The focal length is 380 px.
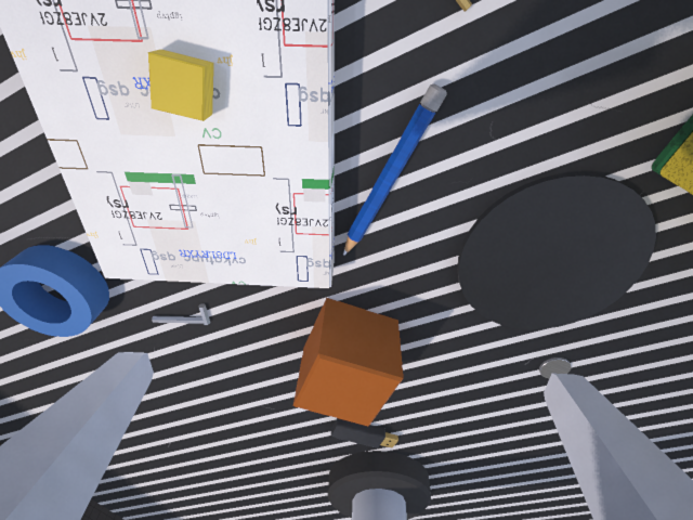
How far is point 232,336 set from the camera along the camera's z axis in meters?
0.255

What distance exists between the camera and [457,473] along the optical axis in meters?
0.339

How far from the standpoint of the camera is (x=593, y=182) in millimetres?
180

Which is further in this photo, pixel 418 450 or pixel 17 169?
pixel 418 450

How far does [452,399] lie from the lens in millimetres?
281

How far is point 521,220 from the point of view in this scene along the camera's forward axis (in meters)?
0.192

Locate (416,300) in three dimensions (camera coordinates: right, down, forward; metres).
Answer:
(0.042, 0.024, 0.230)

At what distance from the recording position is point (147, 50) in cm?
14.4

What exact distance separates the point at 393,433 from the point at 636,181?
239 millimetres

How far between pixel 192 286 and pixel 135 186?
75 millimetres

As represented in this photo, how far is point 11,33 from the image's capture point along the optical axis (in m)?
0.143

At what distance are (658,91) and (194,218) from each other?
21.0 centimetres

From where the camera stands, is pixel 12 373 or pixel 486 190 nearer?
pixel 486 190

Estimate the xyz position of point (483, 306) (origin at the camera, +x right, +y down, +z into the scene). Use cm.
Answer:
(8.0, 2.7, 22.5)

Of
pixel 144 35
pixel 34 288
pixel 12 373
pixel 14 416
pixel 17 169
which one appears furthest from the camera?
pixel 14 416

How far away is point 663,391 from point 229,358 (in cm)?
30.1

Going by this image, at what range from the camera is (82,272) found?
0.721ft
